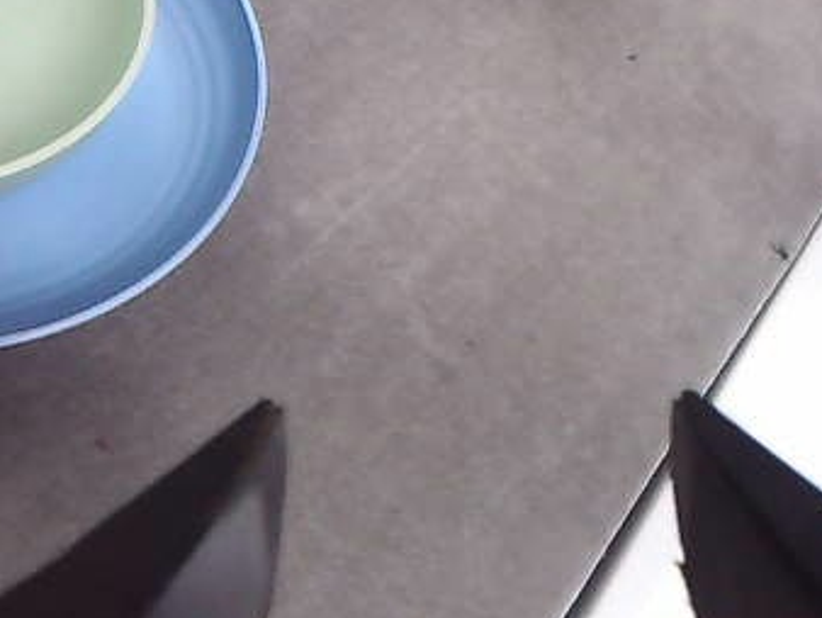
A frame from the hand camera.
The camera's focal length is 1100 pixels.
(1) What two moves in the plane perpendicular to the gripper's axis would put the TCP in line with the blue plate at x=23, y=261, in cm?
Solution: left: 13.0 centimeters; down: 6.4 centimeters
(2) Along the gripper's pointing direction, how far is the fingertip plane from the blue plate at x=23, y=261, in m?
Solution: about 0.177 meters
